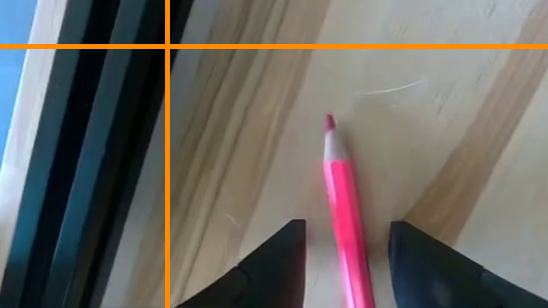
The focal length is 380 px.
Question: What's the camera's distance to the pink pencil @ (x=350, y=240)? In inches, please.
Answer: 3.8in

